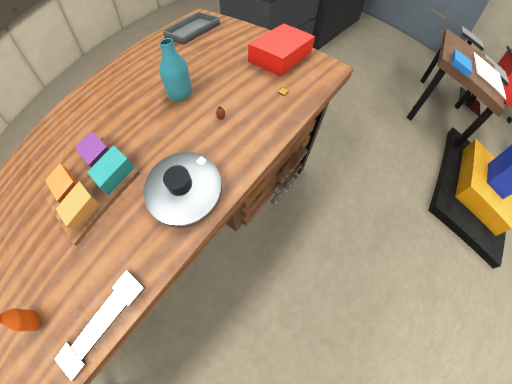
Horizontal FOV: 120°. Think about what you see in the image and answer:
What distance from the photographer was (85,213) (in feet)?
1.65

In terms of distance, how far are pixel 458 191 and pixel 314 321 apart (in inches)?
53.49

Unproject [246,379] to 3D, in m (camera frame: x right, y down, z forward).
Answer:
(-0.049, 0.963, 1.004)

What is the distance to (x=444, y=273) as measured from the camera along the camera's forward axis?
48.57 inches

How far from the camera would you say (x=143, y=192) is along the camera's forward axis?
0.57 meters

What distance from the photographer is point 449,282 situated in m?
1.21

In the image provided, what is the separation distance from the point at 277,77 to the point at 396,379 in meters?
1.67

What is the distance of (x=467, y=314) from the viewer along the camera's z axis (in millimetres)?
1101

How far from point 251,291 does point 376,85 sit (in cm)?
199.4

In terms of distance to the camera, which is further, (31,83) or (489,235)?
(31,83)

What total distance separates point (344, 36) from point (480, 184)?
81.74 inches

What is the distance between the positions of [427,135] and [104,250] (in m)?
2.27

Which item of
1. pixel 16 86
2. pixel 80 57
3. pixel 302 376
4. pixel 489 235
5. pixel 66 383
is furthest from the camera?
pixel 80 57

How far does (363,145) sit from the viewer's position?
1610 millimetres

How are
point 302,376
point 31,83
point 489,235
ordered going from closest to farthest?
point 302,376
point 489,235
point 31,83

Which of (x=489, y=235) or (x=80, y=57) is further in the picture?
(x=80, y=57)

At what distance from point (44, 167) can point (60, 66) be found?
2.47 metres

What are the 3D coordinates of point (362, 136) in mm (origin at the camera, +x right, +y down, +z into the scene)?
(777, -405, 1644)

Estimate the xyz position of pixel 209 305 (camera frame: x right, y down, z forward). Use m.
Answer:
(-0.241, 0.589, 1.165)

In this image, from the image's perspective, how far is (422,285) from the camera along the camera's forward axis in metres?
1.21

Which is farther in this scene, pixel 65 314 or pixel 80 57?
pixel 80 57

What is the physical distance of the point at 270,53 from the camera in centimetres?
69.6

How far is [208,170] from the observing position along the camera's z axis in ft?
1.85
